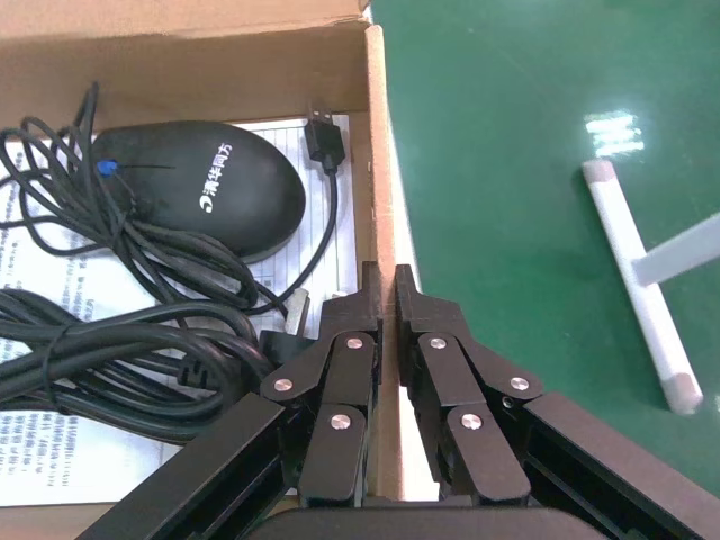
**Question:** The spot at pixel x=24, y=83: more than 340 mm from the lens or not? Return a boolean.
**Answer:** False

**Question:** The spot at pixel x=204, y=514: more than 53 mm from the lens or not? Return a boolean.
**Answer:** True

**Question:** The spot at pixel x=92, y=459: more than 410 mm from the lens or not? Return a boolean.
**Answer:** False

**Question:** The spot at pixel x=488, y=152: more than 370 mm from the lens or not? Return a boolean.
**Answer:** False

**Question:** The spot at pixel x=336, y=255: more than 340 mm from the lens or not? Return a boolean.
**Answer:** False

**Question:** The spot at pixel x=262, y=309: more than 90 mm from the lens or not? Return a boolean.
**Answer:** True

